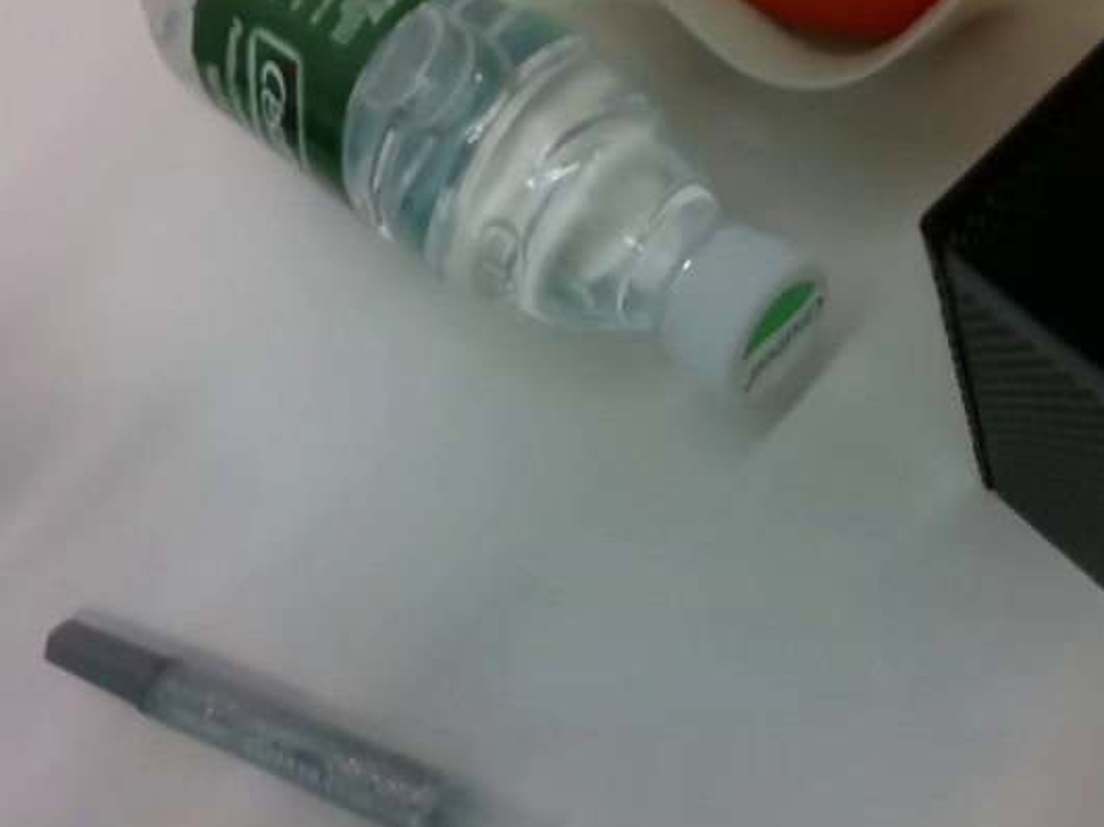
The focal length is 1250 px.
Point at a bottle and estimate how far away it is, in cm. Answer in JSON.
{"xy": [468, 123], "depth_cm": 25.2}
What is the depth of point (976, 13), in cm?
28.4
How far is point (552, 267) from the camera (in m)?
0.25
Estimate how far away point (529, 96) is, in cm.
25.0
